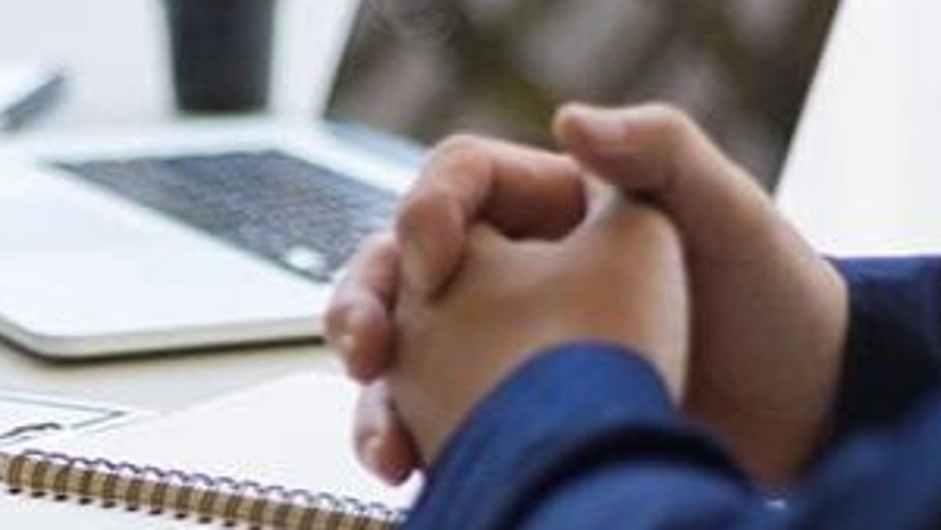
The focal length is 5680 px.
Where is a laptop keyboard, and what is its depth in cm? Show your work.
Pixel: (252, 202)
Edges: (54, 161), (384, 227)
Span in the image = sqrt((384 - 54)^2 + (227 - 161)^2) = 337 px
Physical span: about 12.4 cm
Depth = focal length * physical span / span in the image = 5680 * 12.4 / 337 = 209.0 cm
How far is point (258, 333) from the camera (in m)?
1.89
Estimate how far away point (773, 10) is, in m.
1.99
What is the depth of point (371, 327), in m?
1.55
